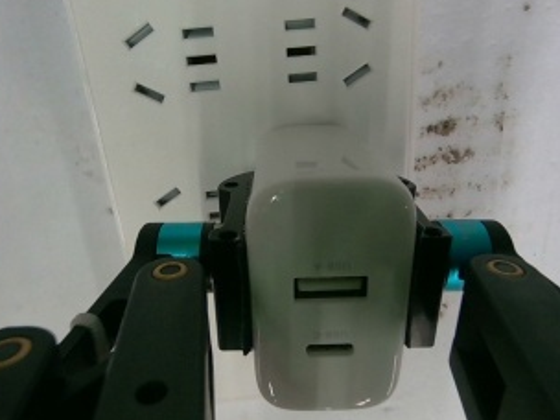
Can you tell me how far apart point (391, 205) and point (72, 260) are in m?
0.124

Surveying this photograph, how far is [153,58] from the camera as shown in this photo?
9.8 centimetres

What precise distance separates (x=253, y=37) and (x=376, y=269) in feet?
0.209

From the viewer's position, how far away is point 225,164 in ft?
0.361

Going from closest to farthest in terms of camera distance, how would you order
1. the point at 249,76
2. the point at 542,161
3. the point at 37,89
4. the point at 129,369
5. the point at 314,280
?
the point at 129,369 → the point at 314,280 → the point at 249,76 → the point at 37,89 → the point at 542,161

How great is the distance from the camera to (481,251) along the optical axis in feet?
0.282

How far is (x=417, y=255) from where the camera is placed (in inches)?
3.15

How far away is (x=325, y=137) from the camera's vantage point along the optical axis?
8.8cm

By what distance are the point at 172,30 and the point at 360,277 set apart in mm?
73

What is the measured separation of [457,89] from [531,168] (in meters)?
0.043

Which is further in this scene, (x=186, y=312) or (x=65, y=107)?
(x=65, y=107)

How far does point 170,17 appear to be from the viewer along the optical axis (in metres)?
0.095

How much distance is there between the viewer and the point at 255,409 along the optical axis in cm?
17.9

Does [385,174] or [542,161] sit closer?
[385,174]

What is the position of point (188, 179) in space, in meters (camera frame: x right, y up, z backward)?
(-0.025, 0.008, -0.111)

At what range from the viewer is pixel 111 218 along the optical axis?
142 mm

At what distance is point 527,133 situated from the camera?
0.144 m

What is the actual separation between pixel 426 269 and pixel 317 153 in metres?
0.032

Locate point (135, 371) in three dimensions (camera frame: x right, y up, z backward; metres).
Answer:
(-0.019, -0.021, -0.052)

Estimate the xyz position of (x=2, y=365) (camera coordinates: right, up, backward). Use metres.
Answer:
(-0.038, -0.021, -0.053)

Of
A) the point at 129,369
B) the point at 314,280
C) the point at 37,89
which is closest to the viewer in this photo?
the point at 129,369
